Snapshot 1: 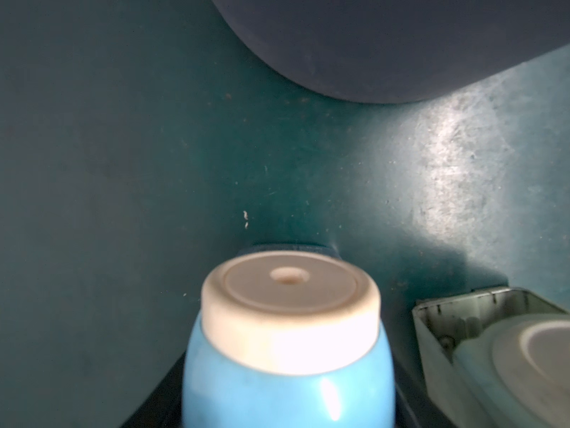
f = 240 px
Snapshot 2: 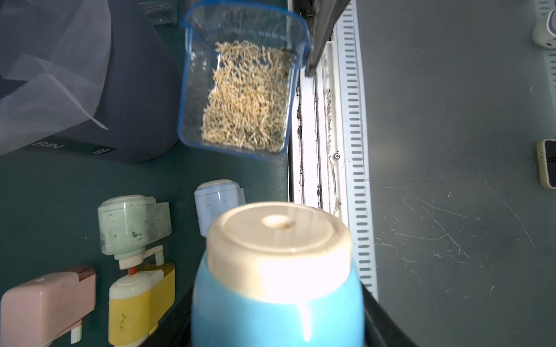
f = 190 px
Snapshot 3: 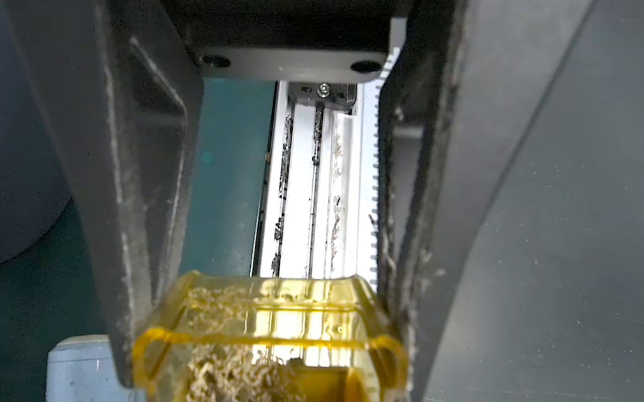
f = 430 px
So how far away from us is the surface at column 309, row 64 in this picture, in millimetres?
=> 103 millimeters
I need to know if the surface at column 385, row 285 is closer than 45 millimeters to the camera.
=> no
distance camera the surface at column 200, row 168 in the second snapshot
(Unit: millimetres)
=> 330 millimeters
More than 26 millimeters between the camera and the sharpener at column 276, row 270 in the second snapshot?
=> yes
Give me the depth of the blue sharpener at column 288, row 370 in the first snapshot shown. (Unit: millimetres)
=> 55 millimeters
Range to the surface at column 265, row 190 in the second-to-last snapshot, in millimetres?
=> 327 millimeters
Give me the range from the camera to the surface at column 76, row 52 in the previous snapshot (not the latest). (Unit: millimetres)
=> 130 millimeters
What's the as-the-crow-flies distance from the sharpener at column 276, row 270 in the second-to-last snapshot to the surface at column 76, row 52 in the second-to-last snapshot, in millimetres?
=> 183 millimeters
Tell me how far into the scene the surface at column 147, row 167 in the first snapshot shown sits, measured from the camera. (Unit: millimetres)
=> 128 millimeters
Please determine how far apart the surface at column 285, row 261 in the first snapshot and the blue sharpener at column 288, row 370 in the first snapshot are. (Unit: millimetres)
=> 36 millimeters
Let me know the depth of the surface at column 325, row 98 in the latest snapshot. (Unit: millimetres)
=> 448 millimeters
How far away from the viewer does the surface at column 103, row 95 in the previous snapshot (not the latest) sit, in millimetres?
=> 168 millimeters
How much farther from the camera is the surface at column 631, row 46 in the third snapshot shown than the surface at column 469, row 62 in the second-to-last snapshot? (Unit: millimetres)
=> 225 millimeters
